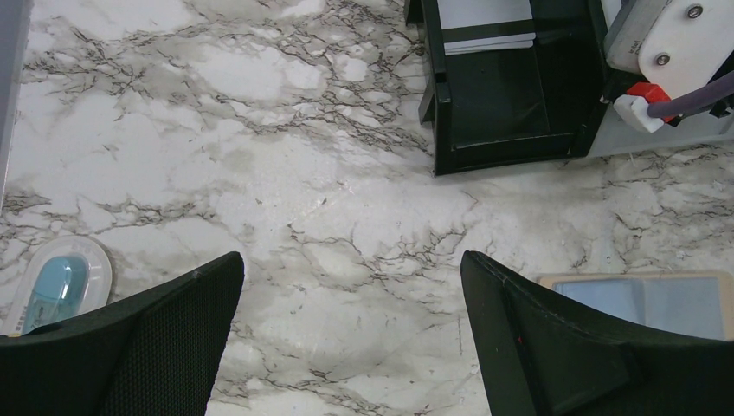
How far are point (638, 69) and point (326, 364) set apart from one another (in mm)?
284

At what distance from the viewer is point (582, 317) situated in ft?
0.27

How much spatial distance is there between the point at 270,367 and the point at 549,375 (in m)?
0.27

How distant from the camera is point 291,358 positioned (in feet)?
1.00

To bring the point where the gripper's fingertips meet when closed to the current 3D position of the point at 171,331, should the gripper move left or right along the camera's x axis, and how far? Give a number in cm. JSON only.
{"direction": "left", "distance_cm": 4.3}

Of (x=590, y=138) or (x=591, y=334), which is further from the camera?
(x=590, y=138)

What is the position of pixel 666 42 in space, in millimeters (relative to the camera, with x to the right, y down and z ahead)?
(136, -78, 170)

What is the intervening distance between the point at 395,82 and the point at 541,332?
279 mm

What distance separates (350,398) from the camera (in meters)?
0.30

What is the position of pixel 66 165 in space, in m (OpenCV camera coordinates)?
(-0.261, -0.041, 0.318)

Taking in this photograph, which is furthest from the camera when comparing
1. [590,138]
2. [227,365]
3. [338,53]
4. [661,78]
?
[338,53]

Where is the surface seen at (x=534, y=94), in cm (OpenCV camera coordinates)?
(14.2, -10.3, 32.3)

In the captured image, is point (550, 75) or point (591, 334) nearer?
point (591, 334)

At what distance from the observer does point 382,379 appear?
0.996ft

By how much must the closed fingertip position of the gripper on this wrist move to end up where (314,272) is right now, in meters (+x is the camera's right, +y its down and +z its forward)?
(-0.039, 0.031, 0.162)

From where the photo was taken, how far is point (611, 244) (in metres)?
0.31

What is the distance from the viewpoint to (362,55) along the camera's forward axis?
12.88 inches

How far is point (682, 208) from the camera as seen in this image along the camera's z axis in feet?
1.03

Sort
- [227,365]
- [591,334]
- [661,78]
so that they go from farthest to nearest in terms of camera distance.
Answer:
1. [227,365]
2. [661,78]
3. [591,334]

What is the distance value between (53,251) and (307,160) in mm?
224

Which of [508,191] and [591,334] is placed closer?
[591,334]

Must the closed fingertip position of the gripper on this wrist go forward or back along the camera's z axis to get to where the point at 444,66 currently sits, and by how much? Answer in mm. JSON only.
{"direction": "forward", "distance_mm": 97}

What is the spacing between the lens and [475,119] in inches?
12.61

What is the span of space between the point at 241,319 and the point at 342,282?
0.09m

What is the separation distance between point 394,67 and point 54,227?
0.32 meters

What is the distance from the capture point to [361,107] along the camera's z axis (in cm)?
32.3

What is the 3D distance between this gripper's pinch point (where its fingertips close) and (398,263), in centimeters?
16.7
